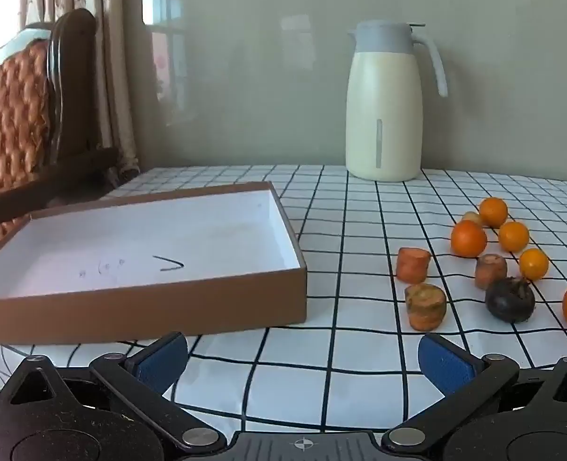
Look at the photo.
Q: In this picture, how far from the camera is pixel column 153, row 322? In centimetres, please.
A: Roughly 23cm.
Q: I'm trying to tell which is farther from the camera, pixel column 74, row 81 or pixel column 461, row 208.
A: Pixel column 74, row 81.
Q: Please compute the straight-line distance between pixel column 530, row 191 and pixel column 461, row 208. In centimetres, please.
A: Roughly 20cm.
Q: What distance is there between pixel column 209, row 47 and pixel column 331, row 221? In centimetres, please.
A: Roughly 50cm.
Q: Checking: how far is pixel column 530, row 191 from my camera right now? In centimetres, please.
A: Roughly 52cm.
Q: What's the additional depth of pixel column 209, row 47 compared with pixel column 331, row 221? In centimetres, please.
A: Roughly 24cm.
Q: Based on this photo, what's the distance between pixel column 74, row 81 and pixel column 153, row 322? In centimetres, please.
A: Roughly 63cm.
